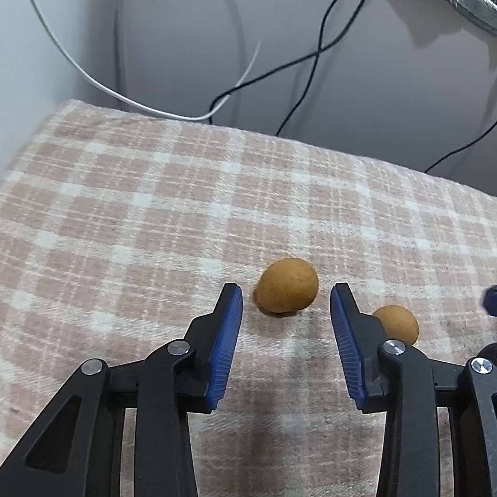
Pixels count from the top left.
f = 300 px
Across, is the small brown fruit seen at column 288, row 287 bigger than 2 cm? Return a boolean.
true
